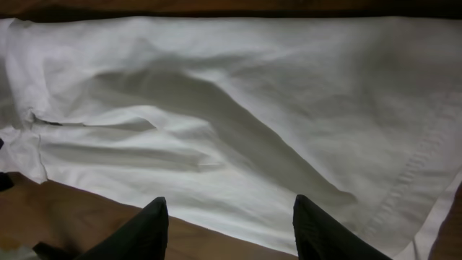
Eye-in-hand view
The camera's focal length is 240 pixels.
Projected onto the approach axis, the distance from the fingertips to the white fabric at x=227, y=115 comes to 0.092 m.
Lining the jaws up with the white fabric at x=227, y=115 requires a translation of 0.002 m to the left and 0.008 m up.
